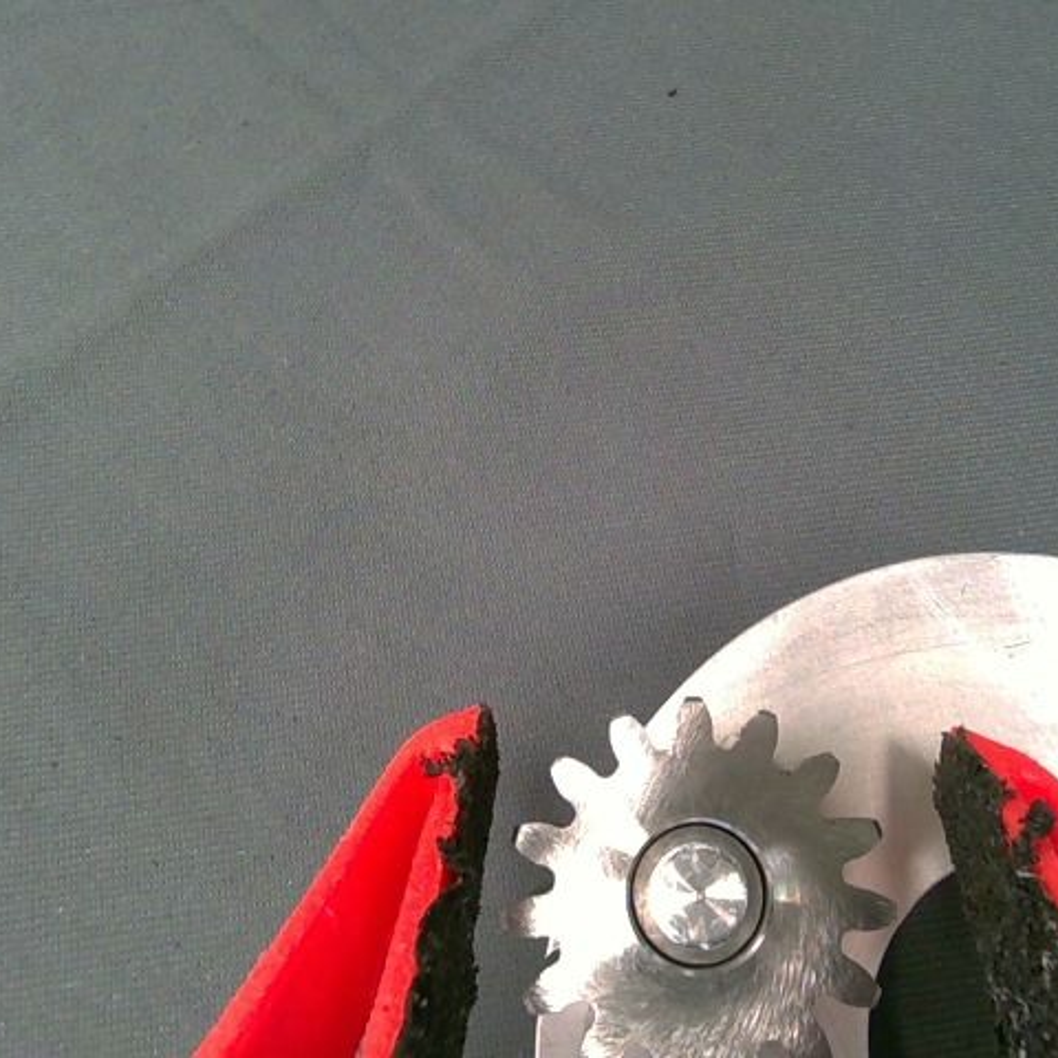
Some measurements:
Where along the depth axis is the disc at pixel (977, 660), counting from the camera? In centimeters, please. Reply in plain English.
12.2 centimeters, roughly.
How broad is the carrier pin at pixel (702, 900)? In centimeters, please. Reply in plain English.
Looks like 1.3 centimeters.
How long would a straight line from the disc at pixel (977, 660) to the carrier pin at pixel (702, 900) be? In centimeters, please. Reply in plain English.
6.0 centimeters
How far is the carrier pin at pixel (702, 900) from where the picture was taken? In centimeters, please. Reply in plain English.
About 8.3 centimeters.
